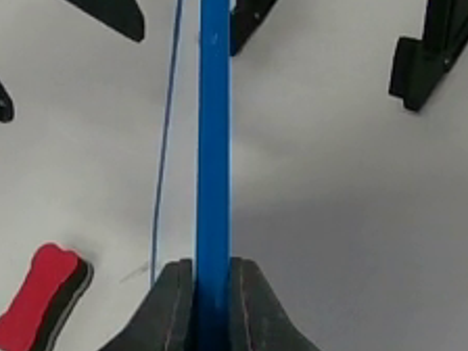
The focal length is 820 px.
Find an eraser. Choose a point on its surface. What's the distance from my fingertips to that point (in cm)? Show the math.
Where the fingertips would meet: at (209, 280), depth ≈ 14.9 cm
Eraser: at (59, 276), depth ≈ 49.2 cm
Forward = object depth − fingertip depth = 49.2 − 14.9 = 34.3 cm
Right of the fingertips ≈ -9.4 cm
Down from the fingertips ≈ 3.8 cm
Distance = √(forward² + right² + down²) = √(34.3² + (-9.4)² + 3.8²) = 35.8 cm
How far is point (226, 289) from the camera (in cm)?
12.7
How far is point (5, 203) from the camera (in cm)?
59.1
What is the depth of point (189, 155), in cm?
51.4
